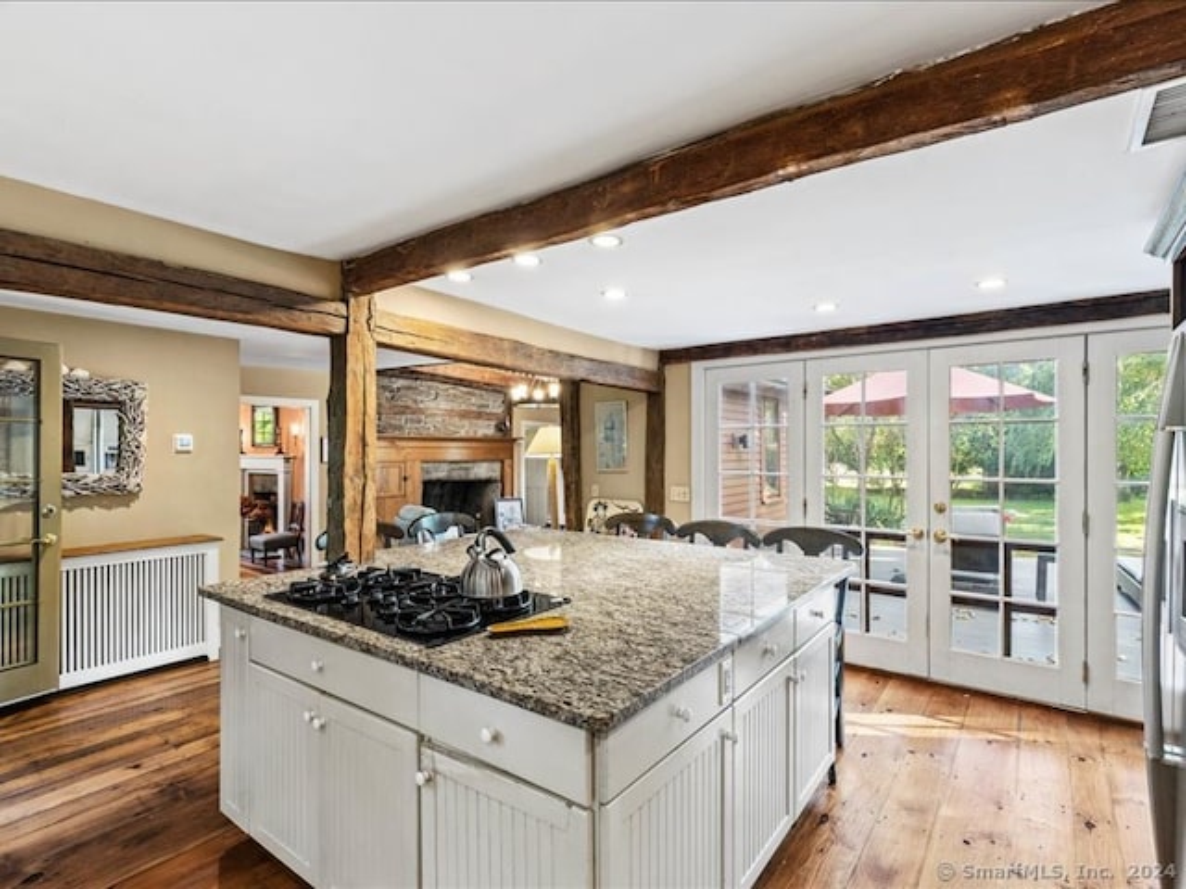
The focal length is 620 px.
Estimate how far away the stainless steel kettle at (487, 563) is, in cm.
203.7
